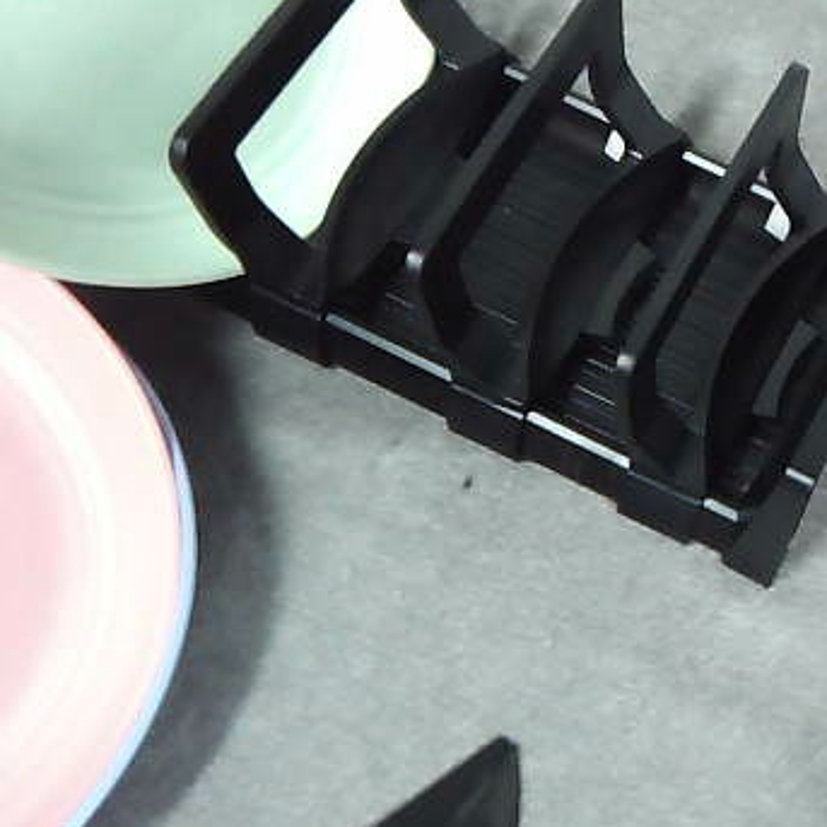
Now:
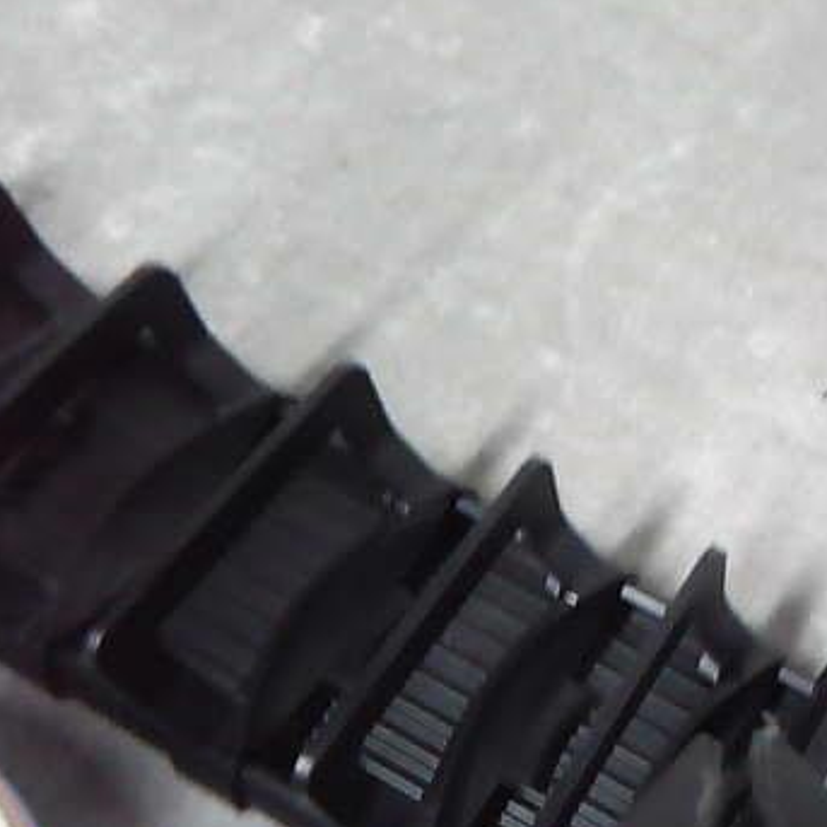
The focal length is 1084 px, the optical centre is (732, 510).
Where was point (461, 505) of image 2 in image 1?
[510, 71]
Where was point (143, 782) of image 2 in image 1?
[223, 341]
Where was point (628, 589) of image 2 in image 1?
[688, 154]
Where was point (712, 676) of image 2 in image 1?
[779, 236]
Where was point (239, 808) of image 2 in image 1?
[324, 365]
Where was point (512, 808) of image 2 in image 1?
[590, 364]
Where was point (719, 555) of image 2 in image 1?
[802, 71]
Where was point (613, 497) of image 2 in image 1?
[658, 79]
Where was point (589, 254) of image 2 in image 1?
out of view
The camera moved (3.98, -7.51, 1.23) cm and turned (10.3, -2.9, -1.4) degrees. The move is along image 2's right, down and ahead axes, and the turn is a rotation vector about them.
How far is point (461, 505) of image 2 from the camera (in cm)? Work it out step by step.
Same point in image 1: (510, 71)
Lens distortion: small
Without the rotation = (510, 71) rotated by (-10.3, 2.9, 1.4) degrees = (585, 283)
Parallax in y = 283 - 505 = -222 px
Pixels from centre = 283 - 510 = -227 px
Depth = (focal length * move down - pixels from centre * move ahead) / parallax = (1084 * (-7.51) - (-227) * 1.23) / (-222) = (-8140.84 - (-279.21)) / (-222) = -7861.63 / (-222) = 35.4 cm
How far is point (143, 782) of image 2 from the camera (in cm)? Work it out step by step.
Same point in image 1: (223, 341)
Lens distortion: small
Without the rotation = (223, 341) rotated by (-10.3, 2.9, 1.4) degrees = (296, 527)
Parallax in y = 527 - 782 = -255 px
Pixels from centre = 527 - 510 = 17 px
Depth = (focal length * move down - pixels from centre * move ahead) / parallax = (1084 * (-7.51) - 17 * 1.23) / (-255) = (-8140.84 - 20.91) / (-255) = -8161.75 / (-255) = 32.0 cm
